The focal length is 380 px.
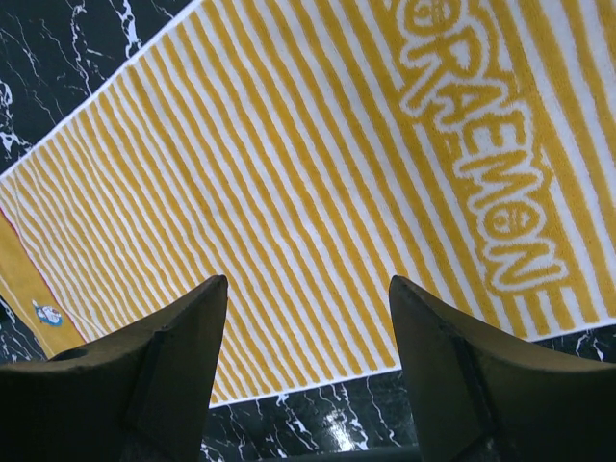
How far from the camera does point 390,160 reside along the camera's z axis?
27.7 cm

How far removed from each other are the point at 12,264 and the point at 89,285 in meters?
0.14

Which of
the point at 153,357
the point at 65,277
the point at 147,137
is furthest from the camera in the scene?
the point at 65,277

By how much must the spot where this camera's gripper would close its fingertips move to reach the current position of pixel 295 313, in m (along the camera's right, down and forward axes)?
(-0.014, 0.054, 0.205)

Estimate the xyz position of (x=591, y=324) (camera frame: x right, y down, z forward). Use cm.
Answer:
(20.1, 6.5, 26.8)

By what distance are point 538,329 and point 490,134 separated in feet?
0.50

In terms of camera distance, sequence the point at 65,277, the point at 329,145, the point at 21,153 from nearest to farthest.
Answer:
the point at 329,145, the point at 21,153, the point at 65,277

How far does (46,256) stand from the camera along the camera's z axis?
45.5 cm

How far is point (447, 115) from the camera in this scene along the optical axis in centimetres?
25.5

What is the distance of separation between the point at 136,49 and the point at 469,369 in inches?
14.36

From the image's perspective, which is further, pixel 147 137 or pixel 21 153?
pixel 21 153

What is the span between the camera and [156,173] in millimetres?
357

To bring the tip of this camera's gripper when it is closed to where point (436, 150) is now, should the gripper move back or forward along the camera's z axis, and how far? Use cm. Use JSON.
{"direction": "forward", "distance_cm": 11.5}

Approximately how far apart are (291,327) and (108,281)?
22.8cm

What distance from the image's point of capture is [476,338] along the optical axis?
3.32 inches

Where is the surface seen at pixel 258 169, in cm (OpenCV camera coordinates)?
(-4.5, -5.5, 31.8)

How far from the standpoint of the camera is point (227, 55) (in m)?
0.29

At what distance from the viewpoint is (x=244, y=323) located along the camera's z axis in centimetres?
38.0

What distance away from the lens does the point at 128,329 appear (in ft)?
0.30

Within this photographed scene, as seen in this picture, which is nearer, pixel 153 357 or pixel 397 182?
pixel 153 357

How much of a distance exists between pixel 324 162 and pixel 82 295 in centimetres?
35.8

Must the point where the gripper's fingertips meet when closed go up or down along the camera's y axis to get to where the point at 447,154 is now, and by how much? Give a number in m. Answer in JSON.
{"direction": "up", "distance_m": 0.076}

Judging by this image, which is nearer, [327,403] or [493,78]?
[493,78]

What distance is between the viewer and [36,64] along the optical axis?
37.1 cm

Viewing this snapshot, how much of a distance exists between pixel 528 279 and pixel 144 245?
352 millimetres

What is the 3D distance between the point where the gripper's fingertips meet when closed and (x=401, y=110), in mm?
169

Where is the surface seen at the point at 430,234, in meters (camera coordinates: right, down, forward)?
(0.090, -0.001, 0.285)
